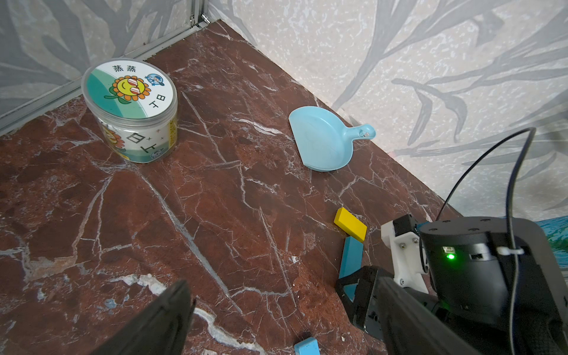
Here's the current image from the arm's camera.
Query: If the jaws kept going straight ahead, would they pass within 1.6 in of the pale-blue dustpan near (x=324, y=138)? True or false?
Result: False.
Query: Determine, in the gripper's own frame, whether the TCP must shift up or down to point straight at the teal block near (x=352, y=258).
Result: In the gripper frame, the vertical direction toward the teal block near (x=352, y=258) is down.
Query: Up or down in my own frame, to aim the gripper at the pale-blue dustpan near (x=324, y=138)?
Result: For pointing at the pale-blue dustpan near (x=324, y=138), the required vertical shift in the gripper's frame is down.
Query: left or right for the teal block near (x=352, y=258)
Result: Hmm, right.
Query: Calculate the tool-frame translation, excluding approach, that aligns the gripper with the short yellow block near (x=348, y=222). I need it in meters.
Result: Move the gripper 0.119 m to the right and 0.145 m down.
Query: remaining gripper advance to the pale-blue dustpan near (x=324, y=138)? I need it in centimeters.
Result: Around 36.9 cm to go.
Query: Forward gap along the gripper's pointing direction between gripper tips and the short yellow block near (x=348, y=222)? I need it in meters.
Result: It's 0.224 m.
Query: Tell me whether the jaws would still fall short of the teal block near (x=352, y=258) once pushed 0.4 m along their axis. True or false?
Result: False.
